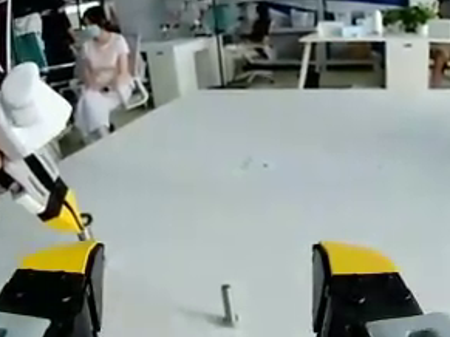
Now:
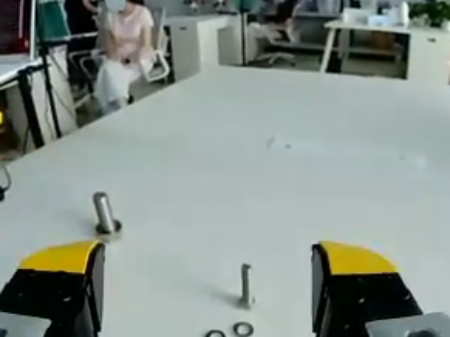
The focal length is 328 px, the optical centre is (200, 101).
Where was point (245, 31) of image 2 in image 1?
[221, 52]
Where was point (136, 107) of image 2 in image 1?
[118, 135]
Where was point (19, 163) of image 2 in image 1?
[4, 196]
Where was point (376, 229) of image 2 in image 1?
[356, 240]
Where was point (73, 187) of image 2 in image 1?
hidden
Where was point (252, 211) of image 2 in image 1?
[232, 232]
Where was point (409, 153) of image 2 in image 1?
[386, 162]
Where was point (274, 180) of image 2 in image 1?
[253, 200]
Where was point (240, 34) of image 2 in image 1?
[217, 56]
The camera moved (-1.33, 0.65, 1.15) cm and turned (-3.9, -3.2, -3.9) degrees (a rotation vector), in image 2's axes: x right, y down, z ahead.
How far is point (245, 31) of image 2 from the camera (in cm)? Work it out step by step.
In image 1: (221, 52)
Lens distortion: small
Without the rotation = (221, 52) rotated by (3.9, 3.2, 3.9) degrees = (244, 31)
Parallax in x = 244 - 245 = -1 px, too small to triangulate
Depth by eye ≈ 416.8 cm
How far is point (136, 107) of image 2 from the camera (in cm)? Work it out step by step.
In image 1: (118, 135)
Lens distortion: small
Without the rotation = (118, 135) rotated by (3.9, 3.2, 3.9) degrees = (136, 107)
Parallax in x = 136 - 136 = 0 px, too small to triangulate
Depth by eye ≈ 89.2 cm
